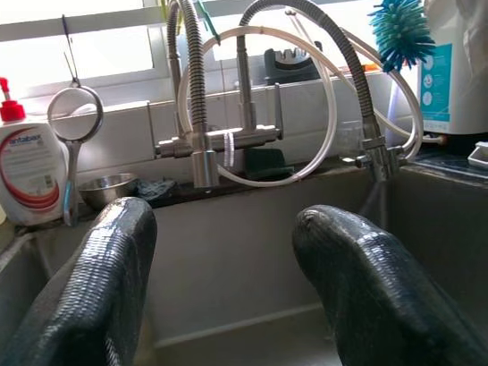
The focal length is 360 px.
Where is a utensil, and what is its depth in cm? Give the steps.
Pixel: (99, 191)
Edge pixels: (84, 200), (136, 176)
Apparent span = √((136 − 84)² + (200 − 176)²) = 57 px
Real span ≈ 8.2 cm
Depth = focal length × real span ÷ apparent span = 360 × 8.2 ÷ 57 = 51.8 cm
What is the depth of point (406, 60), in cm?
41.3
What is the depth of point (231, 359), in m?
0.509
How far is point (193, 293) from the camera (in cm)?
54.5
